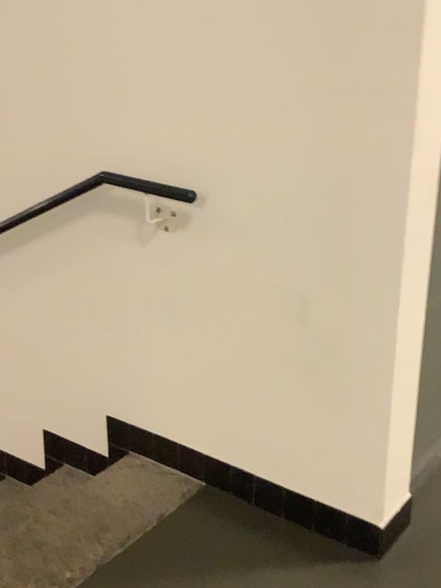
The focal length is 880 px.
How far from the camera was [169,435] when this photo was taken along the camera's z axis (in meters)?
2.62

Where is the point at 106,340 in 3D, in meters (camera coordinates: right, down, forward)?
(-0.34, 0.14, 2.67)

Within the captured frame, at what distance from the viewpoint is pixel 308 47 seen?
195cm

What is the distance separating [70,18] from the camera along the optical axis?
236 centimetres

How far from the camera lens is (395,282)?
2.00 metres

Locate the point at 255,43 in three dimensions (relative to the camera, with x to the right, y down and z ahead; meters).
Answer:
(0.08, -0.58, 2.03)

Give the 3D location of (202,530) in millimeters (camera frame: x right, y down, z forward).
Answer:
(-49, 637, 2383)

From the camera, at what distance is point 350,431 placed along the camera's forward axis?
2.19 metres

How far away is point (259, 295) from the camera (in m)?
2.25

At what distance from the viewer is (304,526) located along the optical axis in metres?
2.38

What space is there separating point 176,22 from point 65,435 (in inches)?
56.3

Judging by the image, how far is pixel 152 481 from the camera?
8.50 ft

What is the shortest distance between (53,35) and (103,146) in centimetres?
33

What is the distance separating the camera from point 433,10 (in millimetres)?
1755
